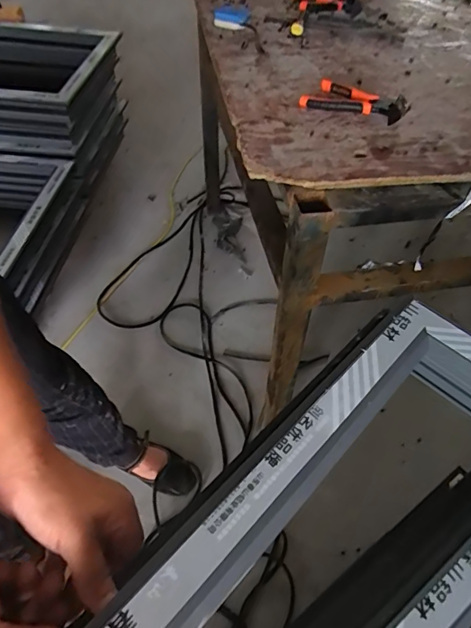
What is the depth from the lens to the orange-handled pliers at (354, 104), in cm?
71.9
